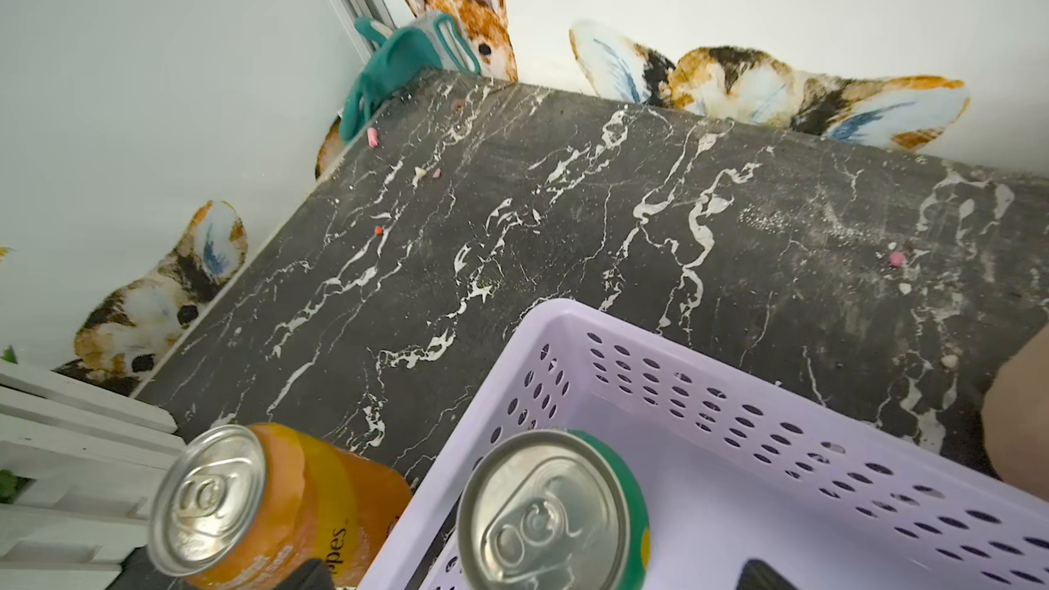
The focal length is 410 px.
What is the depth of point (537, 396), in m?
0.212
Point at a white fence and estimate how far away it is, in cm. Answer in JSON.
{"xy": [97, 446], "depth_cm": 25.8}
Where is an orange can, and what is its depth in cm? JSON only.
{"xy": [266, 499], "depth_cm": 15.7}
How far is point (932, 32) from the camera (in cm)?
24.6
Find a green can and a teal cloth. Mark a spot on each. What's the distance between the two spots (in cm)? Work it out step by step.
Green can: at (554, 519), depth ≈ 12.4 cm
Teal cloth: at (428, 44), depth ≈ 45.6 cm
Offset across the image ≈ 38.5 cm
Depth offset = 45.6 - 12.4 = 33.2 cm
Straight-line distance = √(offset across the image² + depth offset²) = √(38.5² + 33.2²) = 50.8 cm
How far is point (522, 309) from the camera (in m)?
0.299
